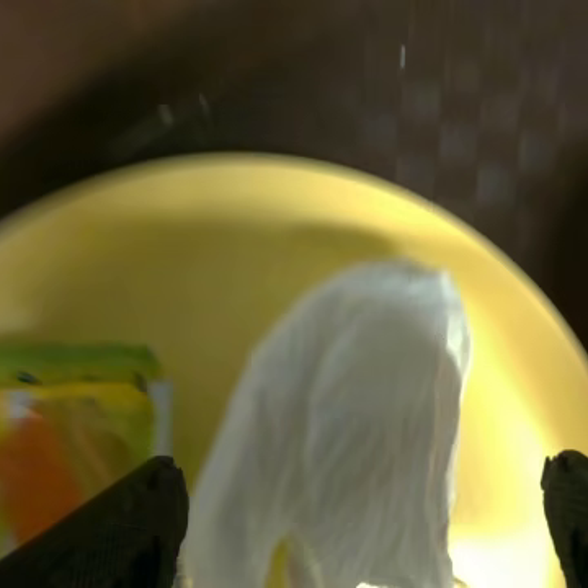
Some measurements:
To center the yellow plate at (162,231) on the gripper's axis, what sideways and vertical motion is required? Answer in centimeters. 5.1 centimeters to the left, 2.6 centimeters up
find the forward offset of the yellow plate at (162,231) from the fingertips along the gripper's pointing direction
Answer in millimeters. 61 millimeters
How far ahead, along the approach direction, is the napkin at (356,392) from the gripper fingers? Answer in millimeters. 23 millimeters
